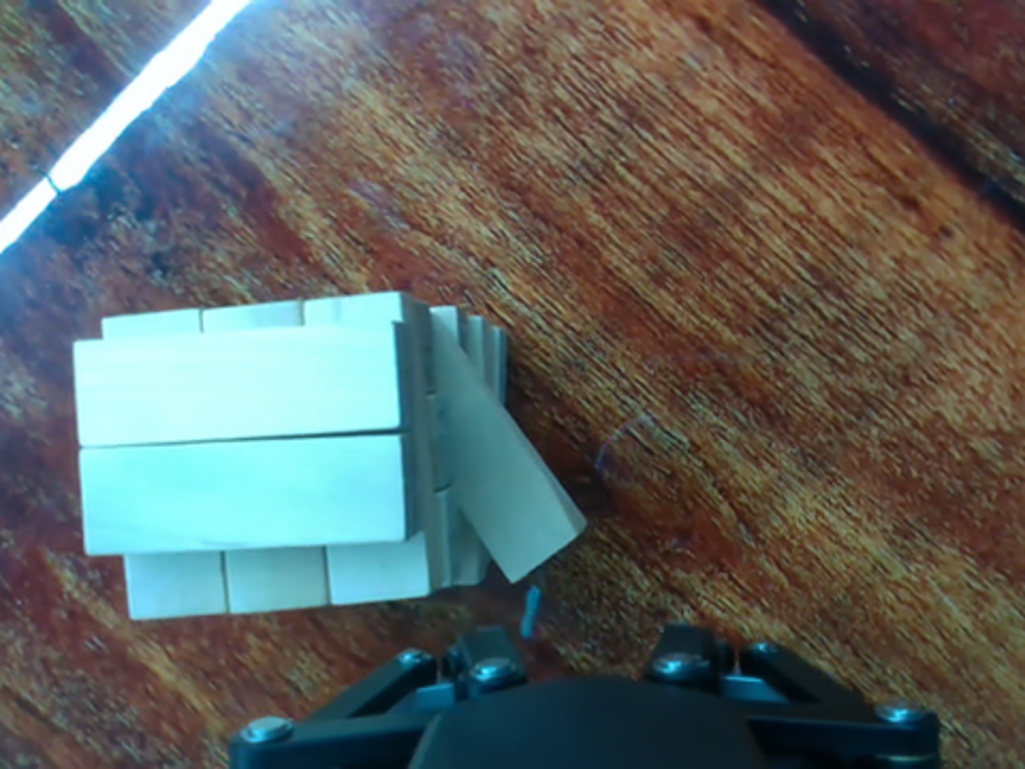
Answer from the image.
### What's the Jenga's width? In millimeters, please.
roughly 76 millimeters

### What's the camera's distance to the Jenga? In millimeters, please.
227 millimeters from the camera.

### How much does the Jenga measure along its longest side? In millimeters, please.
Somewhere around 108 millimeters.

